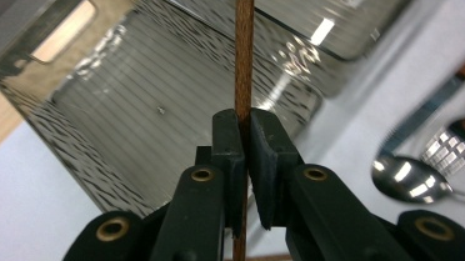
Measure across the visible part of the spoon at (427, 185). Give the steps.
Actual size: about 2.8 cm
Edges: (426, 202), (430, 166)
Size in the image = sqrt((430 - 426)^2 + (202 - 166)^2) = 36 px
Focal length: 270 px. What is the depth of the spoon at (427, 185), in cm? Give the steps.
Depth = focal length * actual size / size in the image = 270 * 2.8 / 36 = 21.0 cm
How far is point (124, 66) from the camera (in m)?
0.311
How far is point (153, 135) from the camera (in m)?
0.275
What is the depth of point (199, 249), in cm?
4.7
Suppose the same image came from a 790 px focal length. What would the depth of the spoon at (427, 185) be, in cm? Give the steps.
Depth = focal length * actual size / size in the image = 790 * 2.8 / 36 = 61.4 cm
